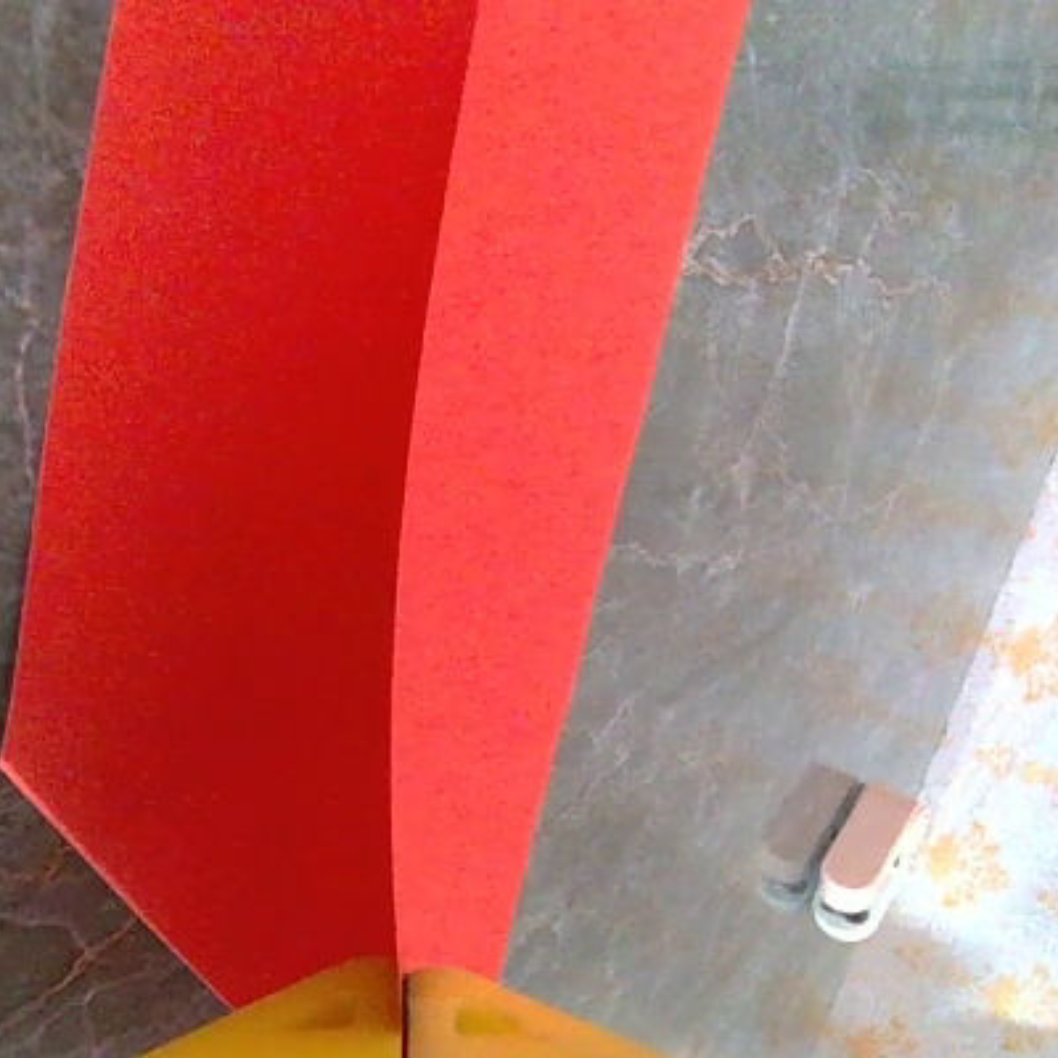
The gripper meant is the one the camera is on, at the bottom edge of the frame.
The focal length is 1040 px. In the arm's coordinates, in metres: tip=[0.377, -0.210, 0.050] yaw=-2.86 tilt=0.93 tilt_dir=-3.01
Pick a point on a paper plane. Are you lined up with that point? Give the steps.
Paper plane: pixel (292, 474)
Spot straight below the gripper: (209, 887)
Gap right in the picture ≈ 0.018 m
Gap up in the picture ≈ 0.040 m
Picture right, in the arm's axes = (cos(yaw), sin(yaw)) = (cos(-2.86), sin(-2.86)) = (-0.961, -0.278)
Picture up, in the arm's axes = (-sin(yaw), cos(yaw)) = (0.278, -0.961)
Move = gap right × picture right + gap up × picture up = 0.018 × (-0.961, -0.278) + 0.040 × (0.278, -0.961) = (-0.006, -0.043) m
Goal = tip + move = (0.377, -0.210) + (-0.006, -0.043) = (0.371, -0.253) m
Length of the move = √((-0.006)² + (-0.043)²) = 0.043 m
Lined up (within 0.02 m)? 0.043 ≥ 0.02, so no
